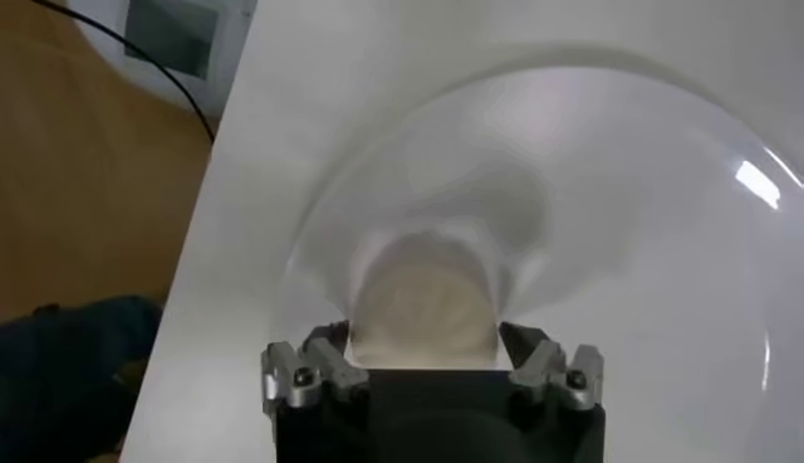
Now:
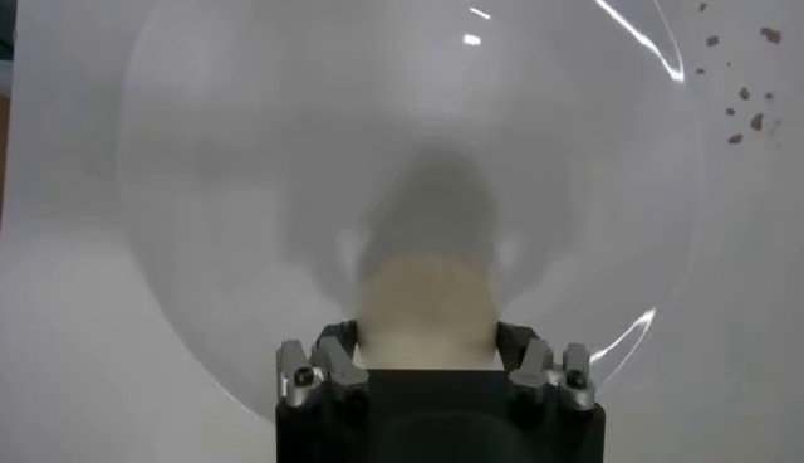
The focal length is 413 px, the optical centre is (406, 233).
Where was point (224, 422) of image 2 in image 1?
out of view
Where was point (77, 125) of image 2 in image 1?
[241, 243]
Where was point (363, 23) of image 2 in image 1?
[523, 205]
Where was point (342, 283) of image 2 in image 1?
hidden
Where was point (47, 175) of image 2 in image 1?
[206, 282]
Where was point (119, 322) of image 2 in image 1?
[236, 425]
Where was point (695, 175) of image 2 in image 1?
out of view
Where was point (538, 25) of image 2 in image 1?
[700, 239]
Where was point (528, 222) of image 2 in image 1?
[640, 426]
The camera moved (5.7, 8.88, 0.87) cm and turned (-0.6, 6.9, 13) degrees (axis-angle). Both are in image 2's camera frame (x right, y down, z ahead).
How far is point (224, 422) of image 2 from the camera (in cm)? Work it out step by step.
Match in image 1: out of view, so can't triangulate
Depth: about 23.8 cm
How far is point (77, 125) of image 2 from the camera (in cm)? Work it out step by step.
Match in image 1: (241, 243)
Lens distortion: small
Without the rotation = (241, 243) rotated by (0.6, -6.9, -13) degrees = (187, 284)
Parallax in y = 284 - 125 = 159 px
Pixels from centre = 284 - 233 = 51 px
Depth = (focal length * move down - pixels from centre * move ahead) / parallax = (413 * 8.88 - 51 * 0.87) / 159 = (3667.44 - 44.37) / 159 = 3623.07 / 159 = 22.8 cm
